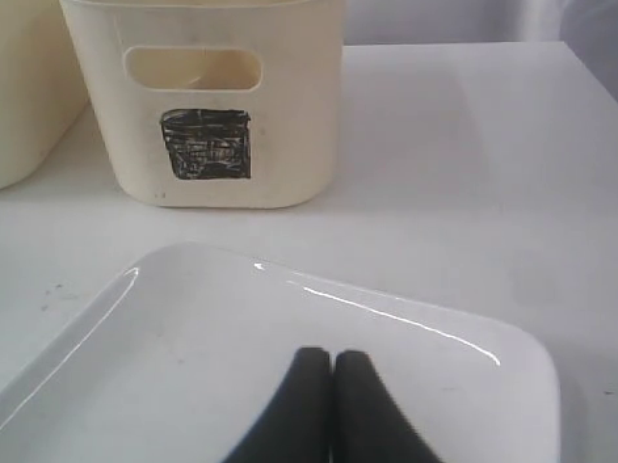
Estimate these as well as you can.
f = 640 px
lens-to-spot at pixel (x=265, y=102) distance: 403 mm
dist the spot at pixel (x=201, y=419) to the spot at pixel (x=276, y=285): 103 mm
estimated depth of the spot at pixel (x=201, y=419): 317 mm
